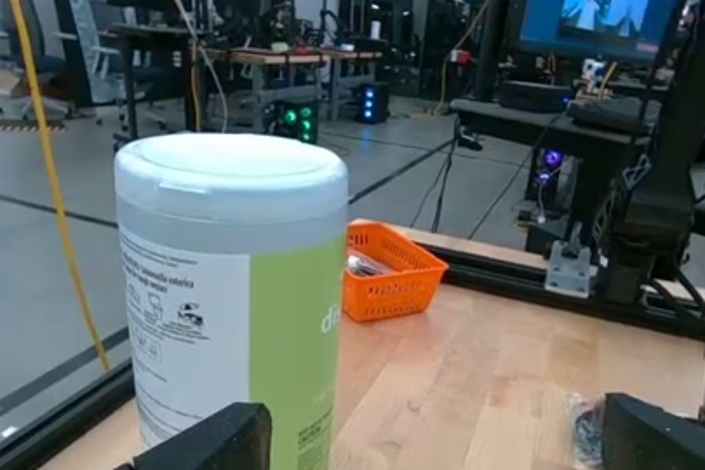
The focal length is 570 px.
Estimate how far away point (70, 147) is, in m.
4.492
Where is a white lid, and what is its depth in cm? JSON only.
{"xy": [225, 178], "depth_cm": 22.8}
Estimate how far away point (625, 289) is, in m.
0.640
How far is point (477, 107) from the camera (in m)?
1.256
